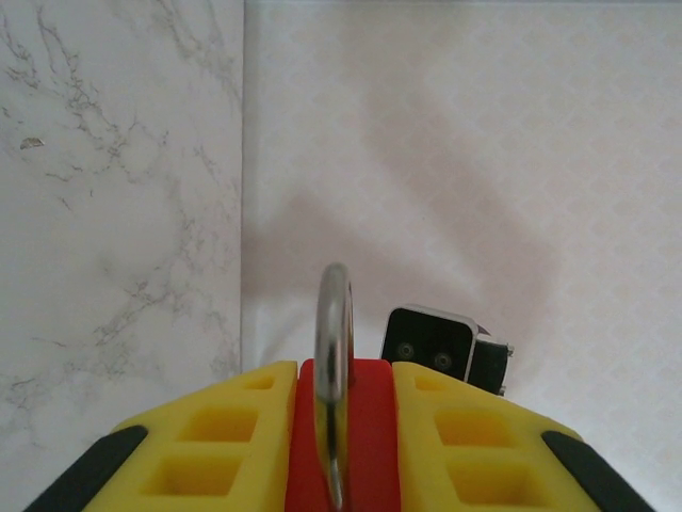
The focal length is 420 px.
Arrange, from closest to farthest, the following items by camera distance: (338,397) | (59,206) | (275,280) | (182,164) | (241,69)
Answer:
(338,397), (59,206), (182,164), (241,69), (275,280)

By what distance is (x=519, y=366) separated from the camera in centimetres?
66.5

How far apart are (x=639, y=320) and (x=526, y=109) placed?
386 millimetres

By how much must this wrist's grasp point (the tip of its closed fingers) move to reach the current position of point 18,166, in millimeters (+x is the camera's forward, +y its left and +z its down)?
(83, 139, -67)

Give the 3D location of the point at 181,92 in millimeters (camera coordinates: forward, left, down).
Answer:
(367, 140, -143)

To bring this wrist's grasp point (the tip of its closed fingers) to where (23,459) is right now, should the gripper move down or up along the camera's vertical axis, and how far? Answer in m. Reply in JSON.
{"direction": "down", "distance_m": 0.061}

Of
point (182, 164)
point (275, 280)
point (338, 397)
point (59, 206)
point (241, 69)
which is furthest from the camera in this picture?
point (275, 280)

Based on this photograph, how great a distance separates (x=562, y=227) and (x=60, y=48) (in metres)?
0.678

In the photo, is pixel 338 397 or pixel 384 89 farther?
pixel 384 89

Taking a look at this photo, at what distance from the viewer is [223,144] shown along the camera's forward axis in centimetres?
50.5

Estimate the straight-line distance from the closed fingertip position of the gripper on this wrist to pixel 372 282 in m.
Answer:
0.567

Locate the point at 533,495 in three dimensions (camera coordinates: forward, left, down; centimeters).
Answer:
(5.9, -2.8, 3.4)

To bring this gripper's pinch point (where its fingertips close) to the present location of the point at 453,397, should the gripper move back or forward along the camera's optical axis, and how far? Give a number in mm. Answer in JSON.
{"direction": "back", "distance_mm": 20}

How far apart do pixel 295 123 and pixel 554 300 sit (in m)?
0.500

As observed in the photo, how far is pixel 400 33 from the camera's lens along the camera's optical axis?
2.162ft

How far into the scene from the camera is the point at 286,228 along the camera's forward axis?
25.93 inches

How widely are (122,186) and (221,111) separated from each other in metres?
0.260

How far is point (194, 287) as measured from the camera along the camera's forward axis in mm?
406

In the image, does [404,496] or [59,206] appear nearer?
[404,496]

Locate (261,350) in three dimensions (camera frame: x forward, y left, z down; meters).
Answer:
(0.657, 0.123, 0.151)

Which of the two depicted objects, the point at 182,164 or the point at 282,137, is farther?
the point at 282,137

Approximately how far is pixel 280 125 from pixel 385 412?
2.088 feet

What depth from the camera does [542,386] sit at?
26.25 inches

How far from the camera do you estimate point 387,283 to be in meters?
0.660

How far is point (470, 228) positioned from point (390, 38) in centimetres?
32.7

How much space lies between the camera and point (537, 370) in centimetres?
66.6

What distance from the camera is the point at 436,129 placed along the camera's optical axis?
0.661 meters
